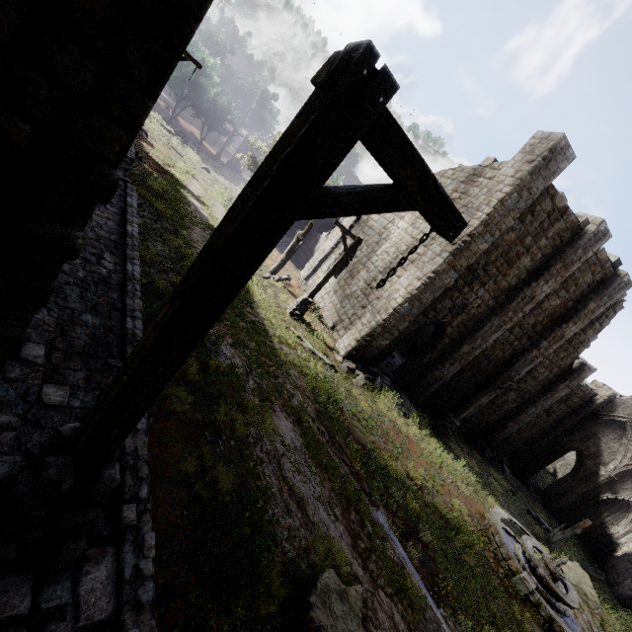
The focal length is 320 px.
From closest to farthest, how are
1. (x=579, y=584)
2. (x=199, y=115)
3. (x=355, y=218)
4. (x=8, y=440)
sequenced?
(x=8, y=440) → (x=579, y=584) → (x=355, y=218) → (x=199, y=115)

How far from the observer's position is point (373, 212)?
218 cm

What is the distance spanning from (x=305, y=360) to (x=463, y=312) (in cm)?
899

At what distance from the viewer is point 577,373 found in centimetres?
2008

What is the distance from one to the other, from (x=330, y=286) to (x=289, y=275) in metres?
2.94

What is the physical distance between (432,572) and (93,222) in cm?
1188

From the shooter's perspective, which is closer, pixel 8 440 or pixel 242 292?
pixel 8 440

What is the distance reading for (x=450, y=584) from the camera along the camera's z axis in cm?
755

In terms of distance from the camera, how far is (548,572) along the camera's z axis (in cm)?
1041

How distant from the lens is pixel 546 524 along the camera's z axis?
17.5 m

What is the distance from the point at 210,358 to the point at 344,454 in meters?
4.50

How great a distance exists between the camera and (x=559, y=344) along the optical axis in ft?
59.2

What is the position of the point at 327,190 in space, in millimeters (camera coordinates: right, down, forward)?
(74, -819, 2057)

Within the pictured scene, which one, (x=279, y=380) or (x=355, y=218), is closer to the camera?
(x=279, y=380)

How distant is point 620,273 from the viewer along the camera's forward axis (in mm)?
16312

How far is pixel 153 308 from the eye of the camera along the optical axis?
7566 mm

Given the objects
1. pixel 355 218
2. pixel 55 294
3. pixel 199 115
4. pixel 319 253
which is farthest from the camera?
pixel 199 115

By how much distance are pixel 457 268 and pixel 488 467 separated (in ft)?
44.4

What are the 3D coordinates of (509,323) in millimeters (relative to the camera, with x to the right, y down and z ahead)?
(9928, 381, 16250)

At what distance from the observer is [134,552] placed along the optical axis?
3404mm

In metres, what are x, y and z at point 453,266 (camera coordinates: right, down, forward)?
(5.97, -2.16, 13.70)

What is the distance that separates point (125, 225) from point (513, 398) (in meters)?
23.2
